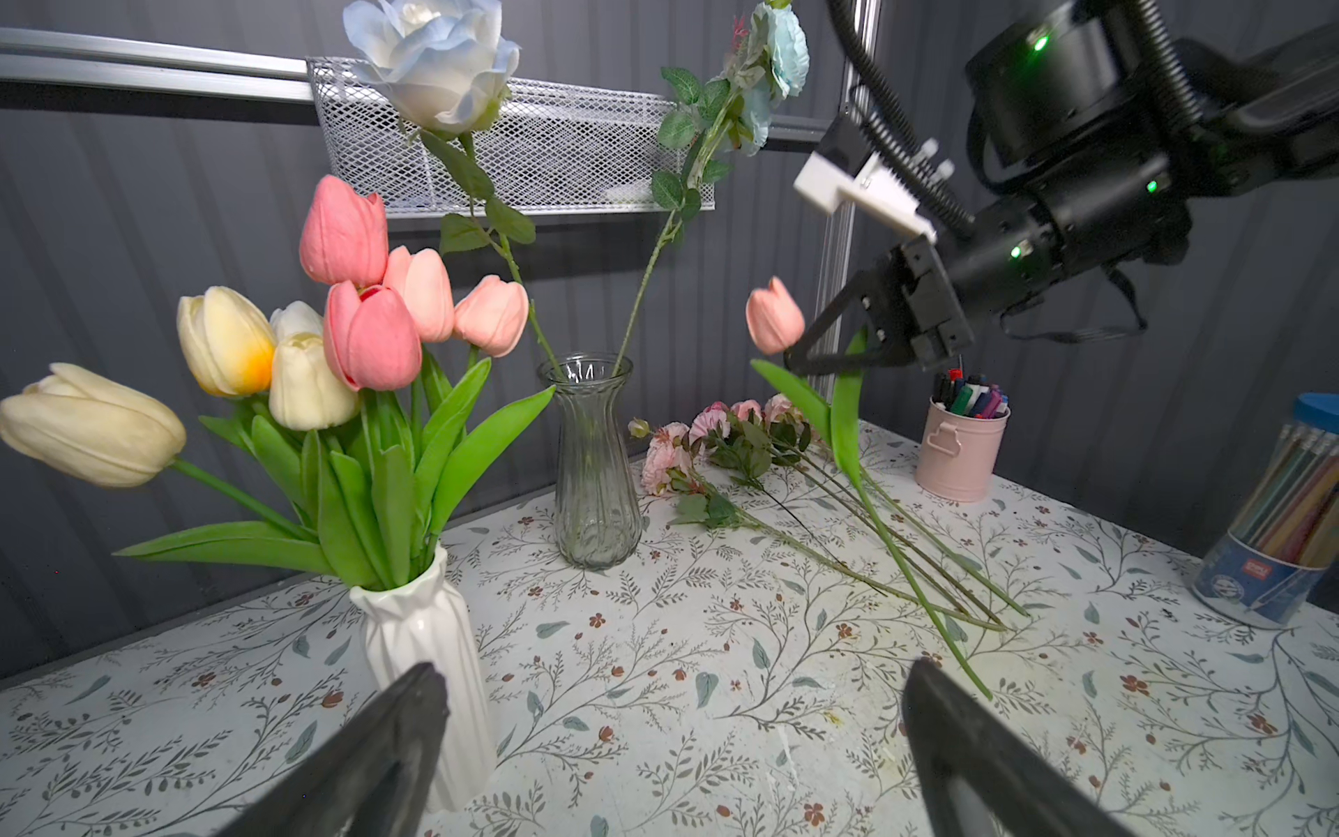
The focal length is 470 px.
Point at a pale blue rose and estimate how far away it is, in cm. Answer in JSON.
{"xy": [443, 59], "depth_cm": 21.4}
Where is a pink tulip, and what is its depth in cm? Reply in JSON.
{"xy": [341, 251], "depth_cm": 21.1}
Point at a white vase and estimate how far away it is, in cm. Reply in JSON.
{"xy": [415, 629], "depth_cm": 26.8}
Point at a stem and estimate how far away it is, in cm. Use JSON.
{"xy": [304, 533], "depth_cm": 23.2}
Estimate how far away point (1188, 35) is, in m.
0.502
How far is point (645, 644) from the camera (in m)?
0.443
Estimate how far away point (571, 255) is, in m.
0.618
